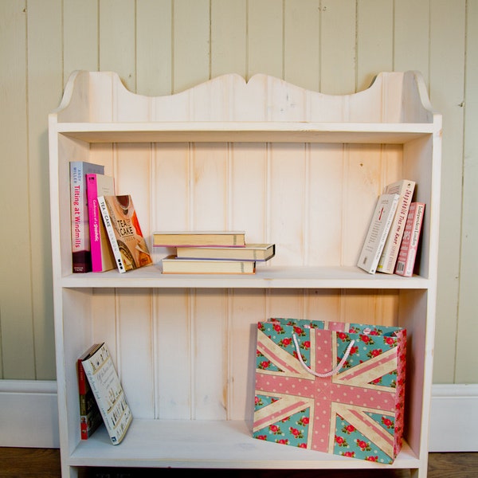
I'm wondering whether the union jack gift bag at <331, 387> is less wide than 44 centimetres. yes
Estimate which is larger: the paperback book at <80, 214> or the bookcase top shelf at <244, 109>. the bookcase top shelf
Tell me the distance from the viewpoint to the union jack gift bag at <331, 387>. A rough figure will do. roughly 117 centimetres
